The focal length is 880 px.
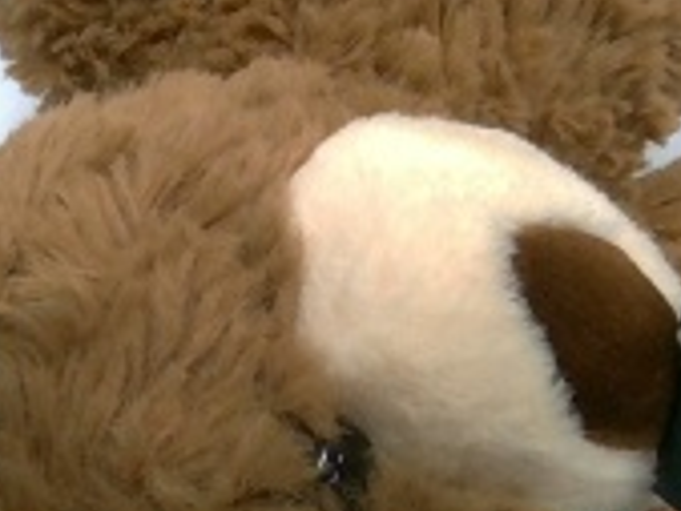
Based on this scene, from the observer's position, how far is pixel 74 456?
0.263 ft

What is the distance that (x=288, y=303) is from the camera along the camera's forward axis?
87 mm

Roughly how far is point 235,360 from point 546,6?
94mm

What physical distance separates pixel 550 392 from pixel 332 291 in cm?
2.3

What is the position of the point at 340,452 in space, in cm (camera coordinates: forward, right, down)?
(8.4, 0.0, 1.9)

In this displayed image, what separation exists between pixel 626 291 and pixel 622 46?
77mm

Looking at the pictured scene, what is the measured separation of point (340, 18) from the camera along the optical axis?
144 millimetres

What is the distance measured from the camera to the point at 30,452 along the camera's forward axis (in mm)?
80

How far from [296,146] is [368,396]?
3.0cm

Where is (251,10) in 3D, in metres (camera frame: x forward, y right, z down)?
(0.145, -0.015, -0.041)

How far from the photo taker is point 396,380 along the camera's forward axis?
0.083 meters

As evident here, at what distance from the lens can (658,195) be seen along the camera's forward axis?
17.0 centimetres

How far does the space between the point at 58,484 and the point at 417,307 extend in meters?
0.038

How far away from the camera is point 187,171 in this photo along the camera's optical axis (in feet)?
0.309

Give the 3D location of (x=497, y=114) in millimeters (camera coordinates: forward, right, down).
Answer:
(149, 25, -23)

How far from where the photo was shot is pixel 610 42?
15.4 cm

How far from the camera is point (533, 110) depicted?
0.151m

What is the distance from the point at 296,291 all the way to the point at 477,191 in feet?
0.069
